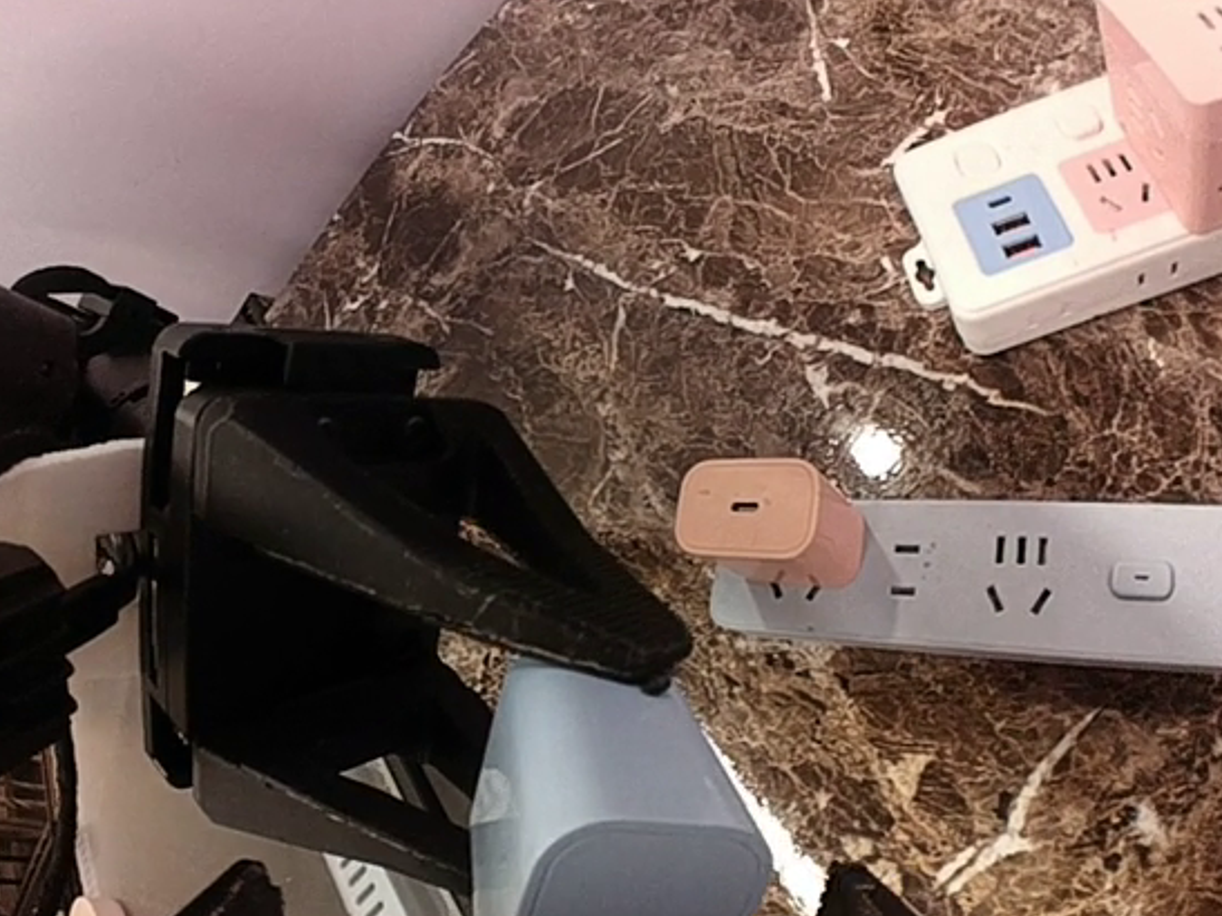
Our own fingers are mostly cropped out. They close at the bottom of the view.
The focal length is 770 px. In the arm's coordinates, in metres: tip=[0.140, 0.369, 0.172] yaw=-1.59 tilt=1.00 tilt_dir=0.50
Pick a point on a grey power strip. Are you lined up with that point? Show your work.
Grey power strip: pixel (1033, 581)
Going straight down, the gripper lands at: (551, 911)
Error right in the image ~ 0.061 m
Error up in the image ~ 0.064 m
Image right, in the arm's axes = (cos(yaw), sin(yaw)) = (cos(-1.59), sin(-1.59)) = (-0.019, -1.000)
Image up, in the arm's axes = (-sin(yaw), cos(yaw)) = (1.000, -0.019)
Move = error right * image right + error up * image up = 0.061 * (-0.019, -1.000) + 0.064 * (1.000, -0.019) = (0.063, -0.062) m
Target = tip + move = (0.140, 0.369) + (0.063, -0.062) = (0.203, 0.307) m
Length of the move = sqrt(0.063**2 + (-0.062)**2) = 0.088 m
Lined up (within 0.02 m)? 0.088 >= 0.02, so no
